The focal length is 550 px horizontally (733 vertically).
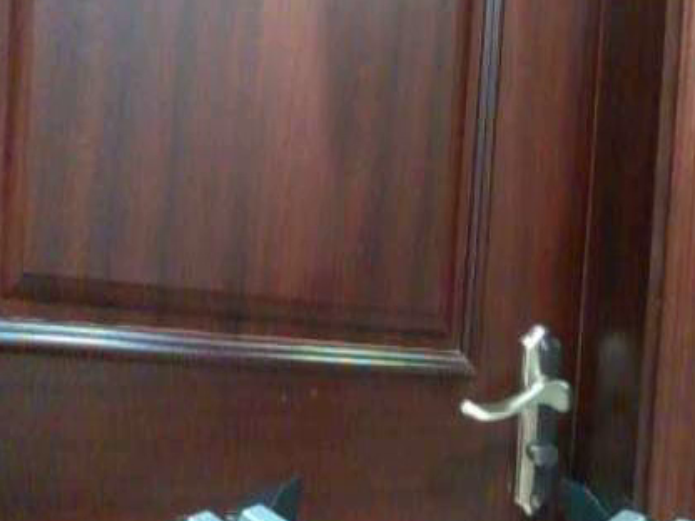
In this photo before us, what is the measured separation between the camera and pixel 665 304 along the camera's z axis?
17.86 inches

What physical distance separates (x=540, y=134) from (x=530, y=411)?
21.4cm

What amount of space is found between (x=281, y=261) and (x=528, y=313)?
253mm

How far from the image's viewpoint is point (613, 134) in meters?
0.526

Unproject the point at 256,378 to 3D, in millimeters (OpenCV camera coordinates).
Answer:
(-80, 80, 493)

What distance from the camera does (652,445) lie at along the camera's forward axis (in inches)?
17.73

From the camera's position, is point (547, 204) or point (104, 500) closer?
point (104, 500)

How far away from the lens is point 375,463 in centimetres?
51.3

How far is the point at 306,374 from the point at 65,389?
0.195 meters

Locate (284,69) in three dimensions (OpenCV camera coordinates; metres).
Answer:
(-0.054, -0.126, 0.502)

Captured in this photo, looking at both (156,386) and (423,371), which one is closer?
(156,386)

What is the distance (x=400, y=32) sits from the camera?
1.718 feet

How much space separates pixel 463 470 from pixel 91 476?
0.336m

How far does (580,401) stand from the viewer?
1.753 ft

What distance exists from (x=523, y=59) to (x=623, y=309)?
0.213 meters

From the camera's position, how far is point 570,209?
1.821ft

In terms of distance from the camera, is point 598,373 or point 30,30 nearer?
point 30,30

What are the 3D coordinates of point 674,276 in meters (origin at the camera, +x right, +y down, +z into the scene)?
(0.290, 0.010, 0.454)

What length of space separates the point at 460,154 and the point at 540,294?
5.42 inches

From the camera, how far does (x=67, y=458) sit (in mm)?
463

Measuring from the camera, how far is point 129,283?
0.474 meters
